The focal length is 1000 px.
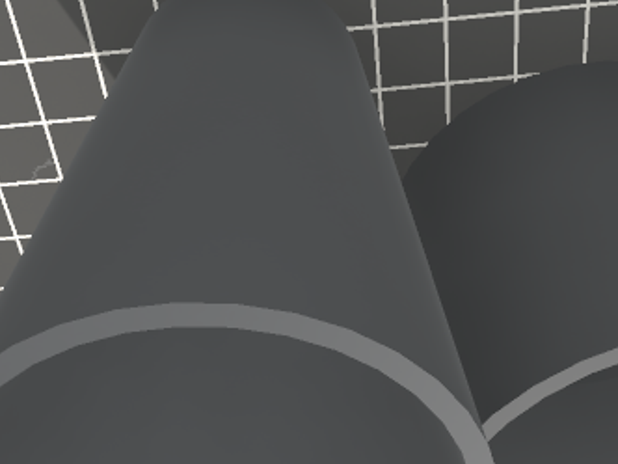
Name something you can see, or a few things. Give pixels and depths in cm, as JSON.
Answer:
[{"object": "cup", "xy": [218, 435], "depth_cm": 16.1}]

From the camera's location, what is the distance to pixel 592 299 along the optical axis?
5.81 inches

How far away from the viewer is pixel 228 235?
0.106 metres

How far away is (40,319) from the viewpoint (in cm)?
10.0

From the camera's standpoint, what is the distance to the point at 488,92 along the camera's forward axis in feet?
0.673
